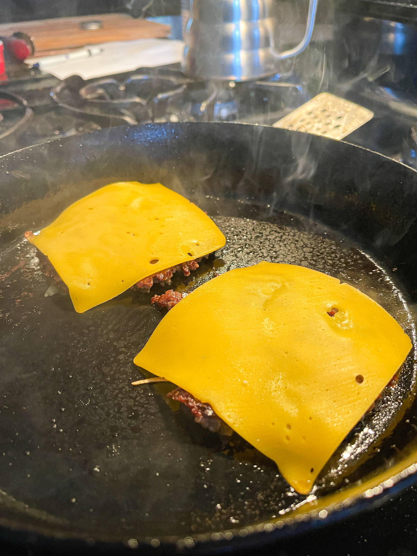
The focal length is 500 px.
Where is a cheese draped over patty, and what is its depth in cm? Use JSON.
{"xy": [281, 360], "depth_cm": 19.9}
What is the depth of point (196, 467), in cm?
19.0
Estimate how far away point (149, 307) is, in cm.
24.3
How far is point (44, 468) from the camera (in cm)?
19.0
